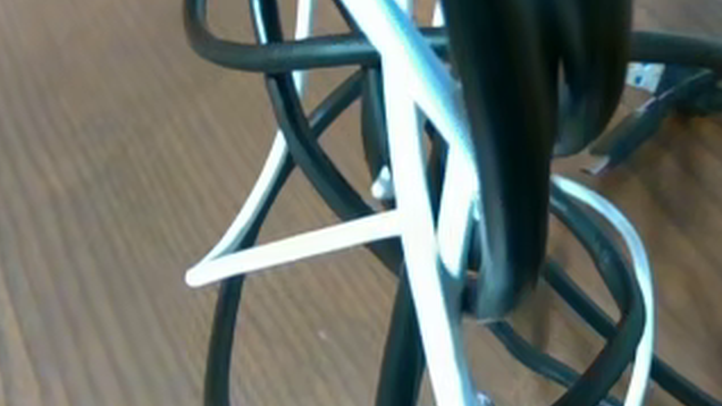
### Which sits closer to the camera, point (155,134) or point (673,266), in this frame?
Point (673,266) is closest.

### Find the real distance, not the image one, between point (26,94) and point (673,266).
Approximately 10.1 inches.

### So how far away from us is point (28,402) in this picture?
Approximately 9.2 inches.

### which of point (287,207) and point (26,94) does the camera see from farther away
Point (26,94) is further away.

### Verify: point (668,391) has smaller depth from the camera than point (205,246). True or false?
True.

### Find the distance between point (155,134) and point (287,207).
About 2.6 inches, straight-line.

